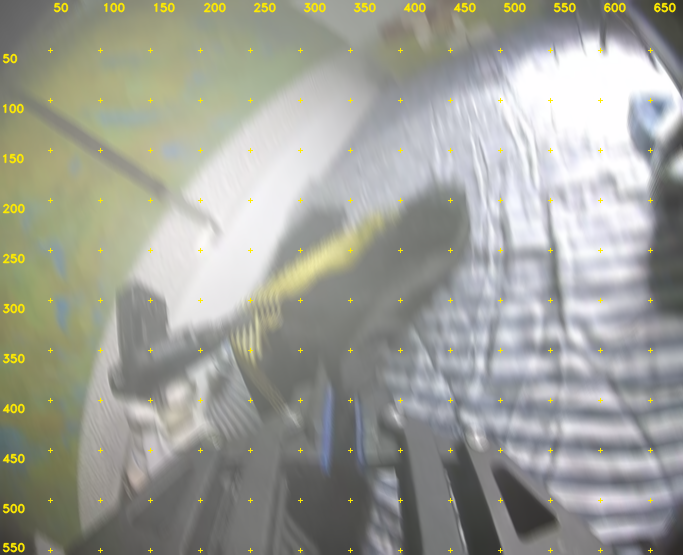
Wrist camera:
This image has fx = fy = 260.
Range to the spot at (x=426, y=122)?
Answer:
46.6 centimetres
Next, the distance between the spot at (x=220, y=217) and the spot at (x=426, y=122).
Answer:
58.3 centimetres
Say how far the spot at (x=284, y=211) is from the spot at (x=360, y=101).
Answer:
78.7 centimetres
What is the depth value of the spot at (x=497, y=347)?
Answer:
17.4 centimetres
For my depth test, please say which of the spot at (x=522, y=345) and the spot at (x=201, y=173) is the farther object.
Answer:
the spot at (x=201, y=173)
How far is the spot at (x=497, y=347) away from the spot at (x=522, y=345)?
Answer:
2.1 centimetres
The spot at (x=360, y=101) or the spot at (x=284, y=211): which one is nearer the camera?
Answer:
the spot at (x=284, y=211)
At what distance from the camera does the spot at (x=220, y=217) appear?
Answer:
66.5 centimetres
